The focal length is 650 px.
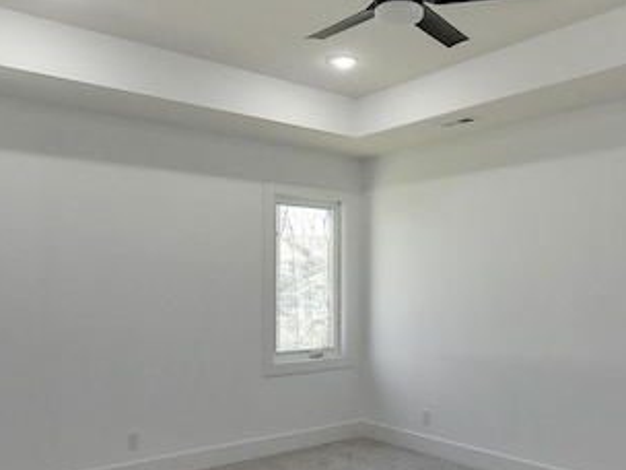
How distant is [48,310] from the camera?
13.4ft

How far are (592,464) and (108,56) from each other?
3.83 m

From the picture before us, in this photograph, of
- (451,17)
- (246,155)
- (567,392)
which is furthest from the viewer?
(246,155)

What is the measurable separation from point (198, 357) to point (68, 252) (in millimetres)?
1176

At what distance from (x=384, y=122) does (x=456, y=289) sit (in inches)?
53.8

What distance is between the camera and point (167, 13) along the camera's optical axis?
3489 millimetres

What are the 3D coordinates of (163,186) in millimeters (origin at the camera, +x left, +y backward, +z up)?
(1040, -4610, 334)

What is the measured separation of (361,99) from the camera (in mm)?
4944

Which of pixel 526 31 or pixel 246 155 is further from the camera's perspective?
pixel 246 155

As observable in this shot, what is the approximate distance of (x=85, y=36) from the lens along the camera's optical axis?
12.3ft

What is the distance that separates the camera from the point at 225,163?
492 cm

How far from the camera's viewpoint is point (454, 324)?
16.0 feet

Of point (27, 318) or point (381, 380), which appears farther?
point (381, 380)

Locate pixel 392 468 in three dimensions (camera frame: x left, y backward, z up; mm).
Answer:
(-576, -4591, -1688)

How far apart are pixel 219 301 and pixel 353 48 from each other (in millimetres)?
2078

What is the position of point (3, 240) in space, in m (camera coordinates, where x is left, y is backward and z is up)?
(1.84, -3.96, -0.04)

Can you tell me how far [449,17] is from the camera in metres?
3.45

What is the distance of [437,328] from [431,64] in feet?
6.62

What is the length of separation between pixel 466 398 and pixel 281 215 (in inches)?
81.6

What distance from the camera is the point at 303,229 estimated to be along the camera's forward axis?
554cm

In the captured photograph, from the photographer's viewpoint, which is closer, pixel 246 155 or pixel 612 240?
pixel 612 240

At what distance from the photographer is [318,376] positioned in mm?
5364

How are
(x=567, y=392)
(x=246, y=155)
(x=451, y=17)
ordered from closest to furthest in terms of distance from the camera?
(x=451, y=17) → (x=567, y=392) → (x=246, y=155)
